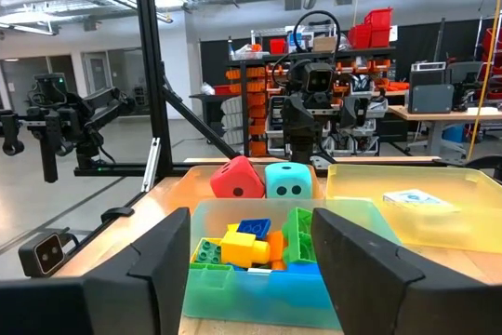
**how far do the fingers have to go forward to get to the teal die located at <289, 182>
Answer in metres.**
0.380 metres.

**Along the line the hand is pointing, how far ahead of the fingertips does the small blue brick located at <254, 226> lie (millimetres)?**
249 millimetres.

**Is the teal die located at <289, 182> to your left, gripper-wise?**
Nope.

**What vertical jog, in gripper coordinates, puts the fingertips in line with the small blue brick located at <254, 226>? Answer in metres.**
0.151 metres down.

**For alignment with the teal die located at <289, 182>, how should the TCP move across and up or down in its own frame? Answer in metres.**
0.097 metres right / 0.144 metres down.

